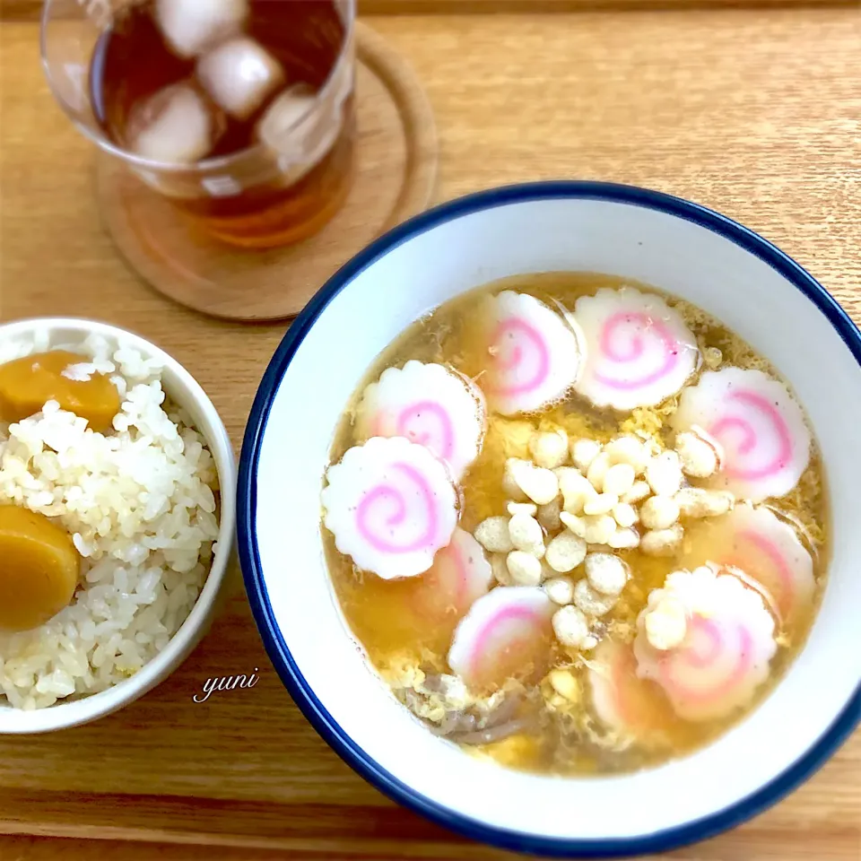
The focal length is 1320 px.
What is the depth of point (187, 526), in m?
0.339
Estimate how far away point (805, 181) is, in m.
0.375
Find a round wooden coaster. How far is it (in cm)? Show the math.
Position in the image: (308, 259)
Opposite edges: (147, 281), (435, 127)
Apparent size = √((435 - 147)² + (281 - 127)²) = 327 px
Real size ≈ 9.5 cm
Depth = focal length × real size / apparent size = 1320 × 9.5 / 327 = 38.3 cm
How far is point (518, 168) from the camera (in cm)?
38.5
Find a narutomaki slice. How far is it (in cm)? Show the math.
Position in the image: (706, 643)
Opposite edges: (702, 566), (709, 718)
Apparent size = √((709 - 702)² + (718 - 566)²) = 152 px
Real size ≈ 3.8 cm
Depth = focal length × real size / apparent size = 1320 × 3.8 / 152 = 33.0 cm
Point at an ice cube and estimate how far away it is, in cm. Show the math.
Position in the image: (172, 126)
Opposite edges: (127, 132), (216, 120)
Apparent size = √((216 - 127)² + (132 - 120)²) = 90 px
Real size ≈ 2.5 cm
Depth = focal length × real size / apparent size = 1320 × 2.5 / 90 = 36.7 cm
